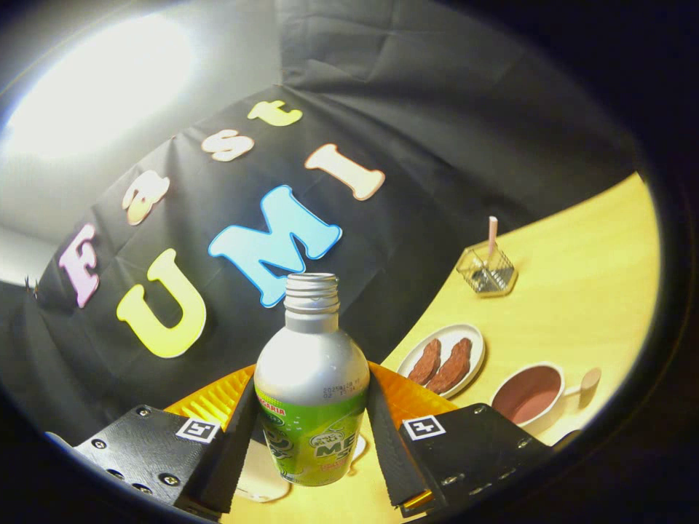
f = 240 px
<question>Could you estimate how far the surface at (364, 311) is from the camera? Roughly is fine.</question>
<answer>65 cm</answer>
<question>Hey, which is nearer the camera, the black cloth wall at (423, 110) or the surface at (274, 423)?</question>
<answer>the surface at (274, 423)</answer>
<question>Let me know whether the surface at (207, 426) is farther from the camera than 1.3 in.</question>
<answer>yes</answer>
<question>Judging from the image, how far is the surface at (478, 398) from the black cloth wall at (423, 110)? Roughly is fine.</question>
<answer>114 cm</answer>
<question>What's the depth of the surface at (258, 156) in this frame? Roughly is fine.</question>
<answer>76 cm</answer>
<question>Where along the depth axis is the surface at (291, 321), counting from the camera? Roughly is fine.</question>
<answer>11 cm</answer>
